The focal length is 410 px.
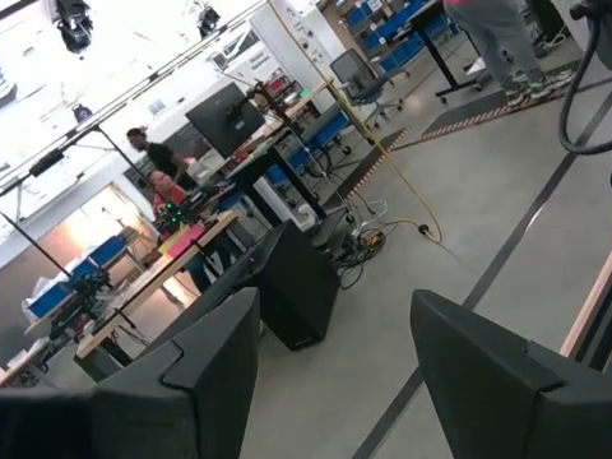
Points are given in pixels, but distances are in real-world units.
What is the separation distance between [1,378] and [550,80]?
5.839 metres

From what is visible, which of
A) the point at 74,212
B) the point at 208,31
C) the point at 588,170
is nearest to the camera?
the point at 588,170

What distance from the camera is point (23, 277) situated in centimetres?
413.7

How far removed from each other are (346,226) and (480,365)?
3.281m

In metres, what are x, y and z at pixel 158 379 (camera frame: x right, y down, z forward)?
(-0.022, 0.022, 0.060)

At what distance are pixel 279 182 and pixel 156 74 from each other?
6.516ft

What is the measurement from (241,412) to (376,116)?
5.740 metres

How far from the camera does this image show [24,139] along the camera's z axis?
12.812 feet

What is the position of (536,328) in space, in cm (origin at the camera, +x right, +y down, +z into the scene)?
(84.6, 36.4, 151.8)

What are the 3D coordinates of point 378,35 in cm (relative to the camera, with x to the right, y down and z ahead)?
(90.8, -245.6, 522.9)

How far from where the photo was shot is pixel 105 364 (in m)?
2.409

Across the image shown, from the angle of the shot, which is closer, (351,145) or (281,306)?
(281,306)

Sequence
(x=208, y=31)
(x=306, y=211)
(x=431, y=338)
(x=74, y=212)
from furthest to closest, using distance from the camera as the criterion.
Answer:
(x=208, y=31), (x=74, y=212), (x=306, y=211), (x=431, y=338)

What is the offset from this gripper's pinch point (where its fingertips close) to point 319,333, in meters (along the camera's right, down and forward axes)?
(0.066, 0.565, 2.213)

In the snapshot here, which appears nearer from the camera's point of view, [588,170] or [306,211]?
[588,170]

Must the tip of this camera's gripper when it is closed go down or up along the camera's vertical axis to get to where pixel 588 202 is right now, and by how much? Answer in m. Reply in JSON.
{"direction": "up", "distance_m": 0.144}

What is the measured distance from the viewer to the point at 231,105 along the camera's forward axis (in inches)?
122.81

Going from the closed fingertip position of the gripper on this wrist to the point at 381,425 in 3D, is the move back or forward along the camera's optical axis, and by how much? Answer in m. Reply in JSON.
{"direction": "forward", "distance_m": 1.488}

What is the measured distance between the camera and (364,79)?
5288 mm

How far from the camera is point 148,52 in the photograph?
14.455 ft

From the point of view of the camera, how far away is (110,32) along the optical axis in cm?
402.8

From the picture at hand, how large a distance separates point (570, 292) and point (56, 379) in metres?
4.877

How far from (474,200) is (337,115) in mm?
2488

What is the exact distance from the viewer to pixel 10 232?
13.048 feet

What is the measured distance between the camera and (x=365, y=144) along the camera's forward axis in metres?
4.981

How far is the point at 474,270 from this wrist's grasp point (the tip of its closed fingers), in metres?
2.060

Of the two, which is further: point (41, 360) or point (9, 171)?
point (41, 360)
